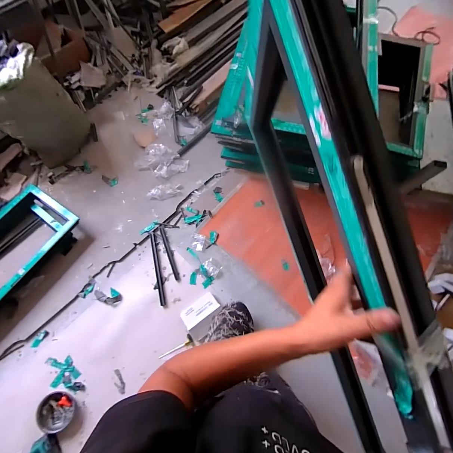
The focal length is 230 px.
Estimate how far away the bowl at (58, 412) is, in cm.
121.6
